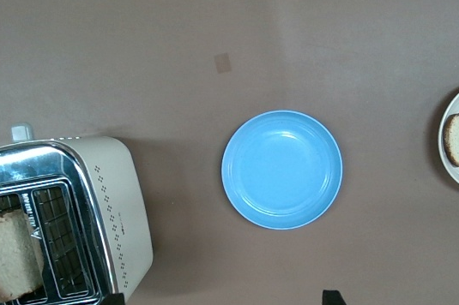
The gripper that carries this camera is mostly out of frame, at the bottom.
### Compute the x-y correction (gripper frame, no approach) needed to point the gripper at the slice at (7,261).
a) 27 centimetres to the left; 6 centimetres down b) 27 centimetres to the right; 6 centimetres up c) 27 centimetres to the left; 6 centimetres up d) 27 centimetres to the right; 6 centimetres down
a

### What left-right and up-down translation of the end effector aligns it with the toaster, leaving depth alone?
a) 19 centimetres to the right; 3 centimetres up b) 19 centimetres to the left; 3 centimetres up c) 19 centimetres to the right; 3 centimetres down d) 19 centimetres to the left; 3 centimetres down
b

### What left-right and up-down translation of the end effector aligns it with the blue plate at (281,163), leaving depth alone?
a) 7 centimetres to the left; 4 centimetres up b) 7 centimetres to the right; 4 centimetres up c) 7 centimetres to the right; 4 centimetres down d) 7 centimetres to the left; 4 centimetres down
b

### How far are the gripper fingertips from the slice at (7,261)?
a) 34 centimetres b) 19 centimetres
a

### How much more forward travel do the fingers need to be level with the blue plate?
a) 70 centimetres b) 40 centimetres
b

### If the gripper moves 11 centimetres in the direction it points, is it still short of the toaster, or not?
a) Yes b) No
a

